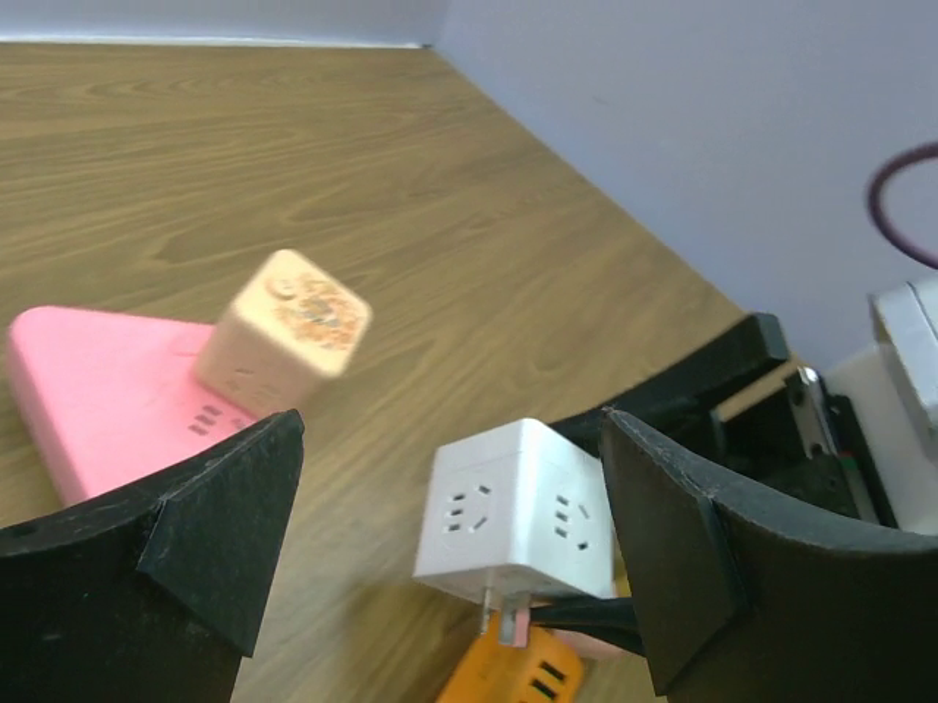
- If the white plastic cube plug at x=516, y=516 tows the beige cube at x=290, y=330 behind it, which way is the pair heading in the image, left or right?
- right
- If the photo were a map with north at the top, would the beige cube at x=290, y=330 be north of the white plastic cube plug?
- yes
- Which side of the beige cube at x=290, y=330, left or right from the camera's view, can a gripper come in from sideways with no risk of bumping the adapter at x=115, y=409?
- right
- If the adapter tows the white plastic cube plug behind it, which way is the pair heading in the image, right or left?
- left
